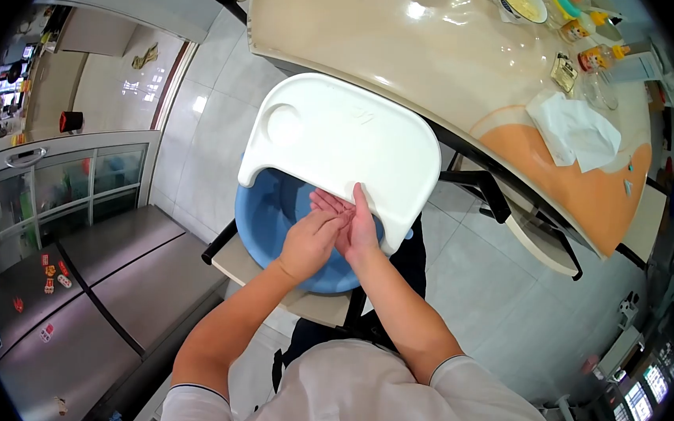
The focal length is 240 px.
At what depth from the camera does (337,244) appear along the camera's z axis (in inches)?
17.75

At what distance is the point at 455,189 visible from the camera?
3.626ft

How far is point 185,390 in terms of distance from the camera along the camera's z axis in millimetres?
206

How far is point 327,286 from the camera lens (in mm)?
522

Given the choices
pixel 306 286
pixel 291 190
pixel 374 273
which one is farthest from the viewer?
pixel 291 190

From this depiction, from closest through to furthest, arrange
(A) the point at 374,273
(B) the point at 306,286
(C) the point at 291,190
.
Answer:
(A) the point at 374,273
(B) the point at 306,286
(C) the point at 291,190

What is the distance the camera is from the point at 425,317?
0.347 m

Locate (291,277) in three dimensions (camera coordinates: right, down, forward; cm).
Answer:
(-7.5, 11.1, 38.6)

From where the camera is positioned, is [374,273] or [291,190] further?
[291,190]

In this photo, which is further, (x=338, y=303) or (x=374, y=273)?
(x=338, y=303)

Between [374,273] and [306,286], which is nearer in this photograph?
[374,273]

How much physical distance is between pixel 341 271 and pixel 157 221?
1532 millimetres

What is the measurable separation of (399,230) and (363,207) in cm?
9.0

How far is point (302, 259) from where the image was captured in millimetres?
373

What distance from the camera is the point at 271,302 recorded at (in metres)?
0.367

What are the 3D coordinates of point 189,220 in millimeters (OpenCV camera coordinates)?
(-931, 57, 1334)

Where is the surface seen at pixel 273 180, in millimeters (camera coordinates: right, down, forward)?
(-157, -75, 588)

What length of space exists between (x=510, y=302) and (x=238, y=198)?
63.31 inches

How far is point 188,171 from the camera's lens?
126.5 cm

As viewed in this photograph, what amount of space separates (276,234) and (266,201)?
87 millimetres

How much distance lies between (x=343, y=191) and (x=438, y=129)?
0.272 meters

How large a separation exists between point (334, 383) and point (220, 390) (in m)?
0.177

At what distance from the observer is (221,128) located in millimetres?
1156
